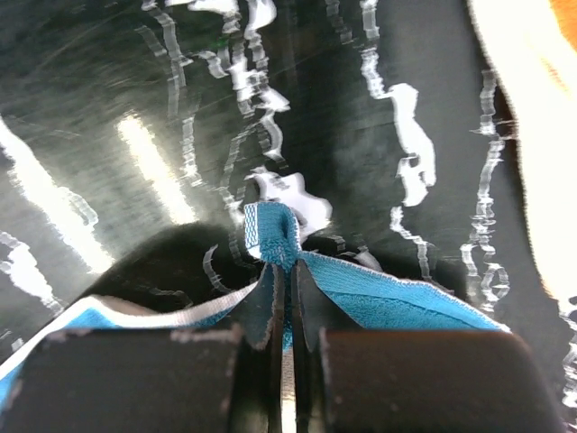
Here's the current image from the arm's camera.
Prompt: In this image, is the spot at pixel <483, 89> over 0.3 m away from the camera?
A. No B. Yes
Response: A

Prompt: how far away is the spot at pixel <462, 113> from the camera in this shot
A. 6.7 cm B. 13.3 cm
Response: B

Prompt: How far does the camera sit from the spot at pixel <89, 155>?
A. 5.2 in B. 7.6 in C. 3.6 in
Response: A

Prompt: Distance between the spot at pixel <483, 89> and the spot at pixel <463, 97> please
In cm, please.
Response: 0.7 cm

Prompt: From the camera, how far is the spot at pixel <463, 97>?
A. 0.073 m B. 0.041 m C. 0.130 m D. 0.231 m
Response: C

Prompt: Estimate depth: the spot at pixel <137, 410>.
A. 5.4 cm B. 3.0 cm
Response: B

